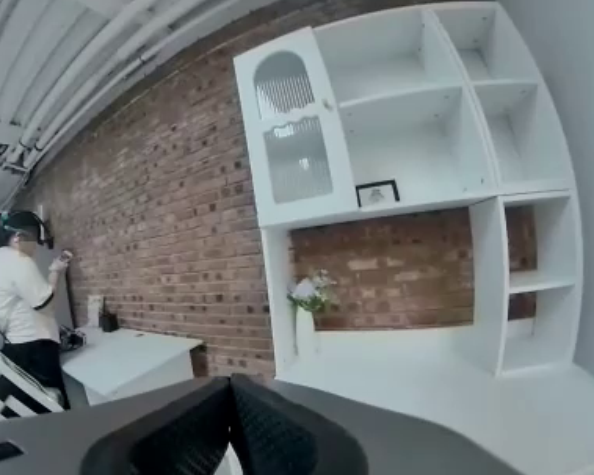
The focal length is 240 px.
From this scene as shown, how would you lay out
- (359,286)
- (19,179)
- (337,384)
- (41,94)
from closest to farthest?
(337,384) → (359,286) → (41,94) → (19,179)

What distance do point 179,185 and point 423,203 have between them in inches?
44.86

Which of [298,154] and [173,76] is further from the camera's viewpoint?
[173,76]

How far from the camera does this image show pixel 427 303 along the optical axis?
894 millimetres

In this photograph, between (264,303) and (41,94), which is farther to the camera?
(41,94)

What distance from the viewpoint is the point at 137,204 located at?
1.27 meters

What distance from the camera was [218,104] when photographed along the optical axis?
3.685 feet

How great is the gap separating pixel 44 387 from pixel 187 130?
1.49 metres

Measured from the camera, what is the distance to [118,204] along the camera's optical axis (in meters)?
1.32

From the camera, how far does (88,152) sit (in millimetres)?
1441

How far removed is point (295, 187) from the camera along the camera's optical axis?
705 mm

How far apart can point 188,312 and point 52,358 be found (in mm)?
735

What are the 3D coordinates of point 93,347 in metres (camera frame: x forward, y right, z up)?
(0.924, -1.109, -0.618)

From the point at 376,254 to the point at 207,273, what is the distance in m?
0.80

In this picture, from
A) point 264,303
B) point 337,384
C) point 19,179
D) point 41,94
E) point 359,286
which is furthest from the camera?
point 19,179

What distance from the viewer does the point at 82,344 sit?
909 mm

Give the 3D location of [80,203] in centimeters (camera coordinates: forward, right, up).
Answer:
(146.4, -178.0, 33.4)

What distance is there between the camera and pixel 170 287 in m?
1.20

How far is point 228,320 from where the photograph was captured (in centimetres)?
110.9

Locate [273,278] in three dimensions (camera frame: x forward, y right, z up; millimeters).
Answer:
(762, -74, -132)

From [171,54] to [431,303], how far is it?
1.98 metres

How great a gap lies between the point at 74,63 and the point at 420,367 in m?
2.29
